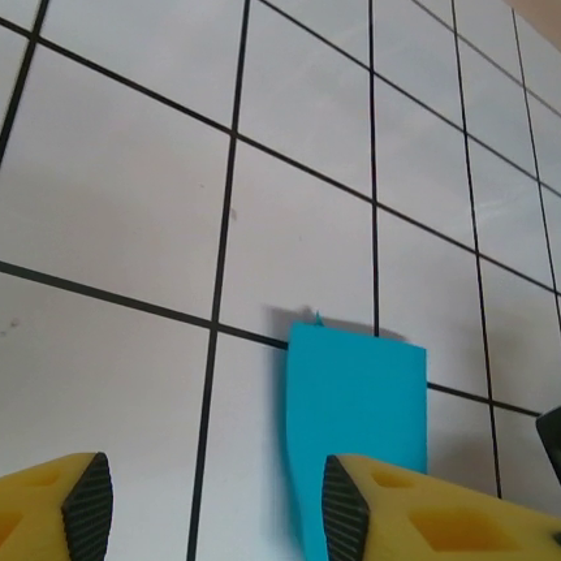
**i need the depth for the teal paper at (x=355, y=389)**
roughly 0.245 m

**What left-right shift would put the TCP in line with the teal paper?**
0.067 m to the right

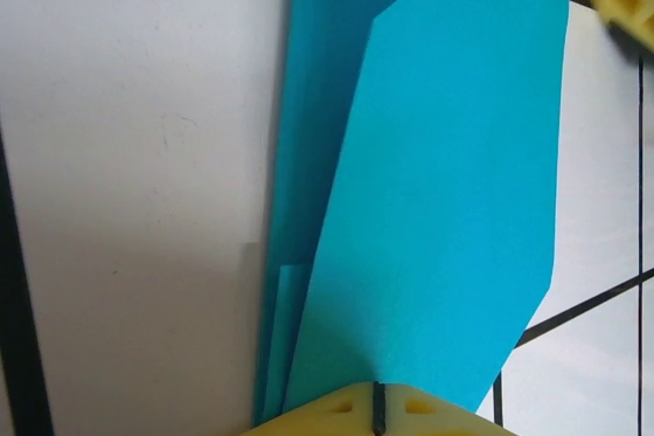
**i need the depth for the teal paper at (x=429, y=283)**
roughly 0.103 m

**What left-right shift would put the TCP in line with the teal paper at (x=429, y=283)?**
0.011 m to the right

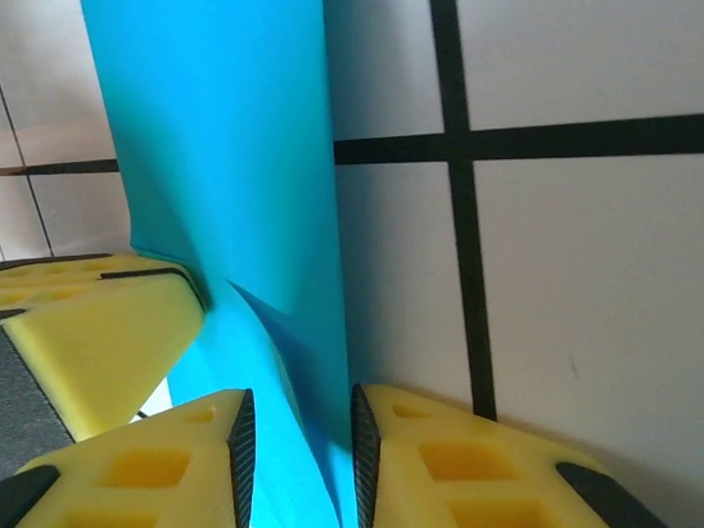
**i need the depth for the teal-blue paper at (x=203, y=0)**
roughly 0.093 m

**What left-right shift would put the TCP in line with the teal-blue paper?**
0.018 m to the left

